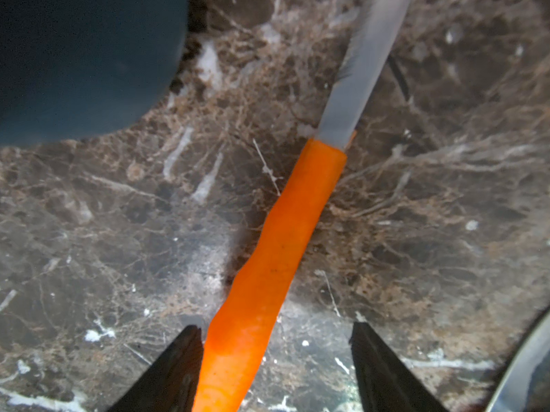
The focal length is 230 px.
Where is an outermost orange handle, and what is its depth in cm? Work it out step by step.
Pixel: (242, 323)
Endpoints: (240, 269), (287, 289)
Span in the image = √((287 − 240)² + (289 − 269)²) = 51 px
True span ≈ 2.1 cm
Depth = focal length × true span / span in the image = 230 × 2.1 / 51 = 9.5 cm
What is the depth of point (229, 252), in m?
0.105
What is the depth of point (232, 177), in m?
0.096
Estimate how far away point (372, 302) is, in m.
0.102
